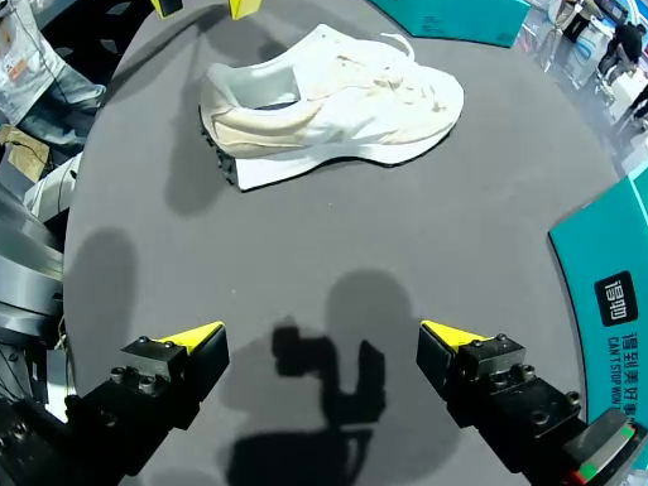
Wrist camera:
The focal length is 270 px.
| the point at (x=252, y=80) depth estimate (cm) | 21.0 |
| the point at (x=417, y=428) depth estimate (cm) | 18.6 |
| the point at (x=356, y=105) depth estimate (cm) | 20.3 |
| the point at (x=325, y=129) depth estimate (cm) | 21.1 |
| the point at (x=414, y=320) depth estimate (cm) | 21.9 |
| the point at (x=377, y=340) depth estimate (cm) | 21.4 |
